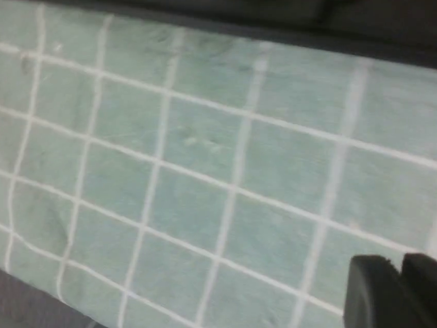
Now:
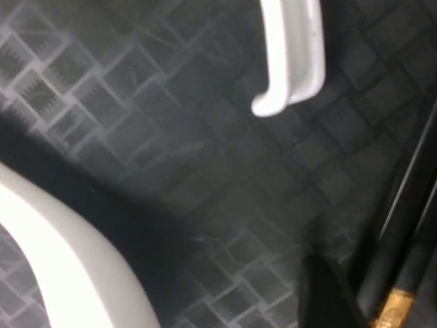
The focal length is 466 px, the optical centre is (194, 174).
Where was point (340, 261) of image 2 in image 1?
on the gripper
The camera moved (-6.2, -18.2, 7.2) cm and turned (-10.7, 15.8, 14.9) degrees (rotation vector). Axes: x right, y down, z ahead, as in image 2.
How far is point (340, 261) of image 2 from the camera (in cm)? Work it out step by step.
In image 1: it moves with the camera, so can't triangulate
Depth: about 11.2 cm
